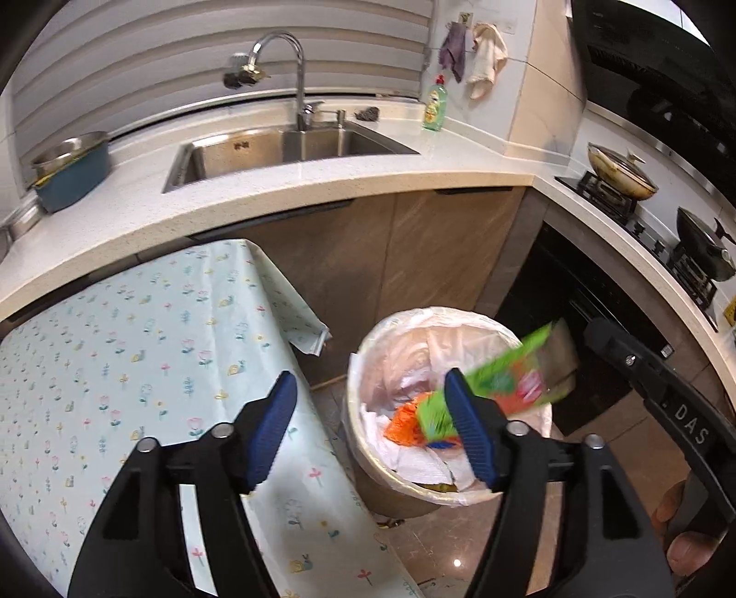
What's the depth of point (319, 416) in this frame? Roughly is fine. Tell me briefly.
254 millimetres or so.
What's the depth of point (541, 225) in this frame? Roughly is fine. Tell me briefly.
760 millimetres or so.
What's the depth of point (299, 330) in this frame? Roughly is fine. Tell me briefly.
616 millimetres or so.
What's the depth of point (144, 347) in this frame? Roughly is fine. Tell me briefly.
254 millimetres or so.
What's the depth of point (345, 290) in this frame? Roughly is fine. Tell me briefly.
675 millimetres or so.
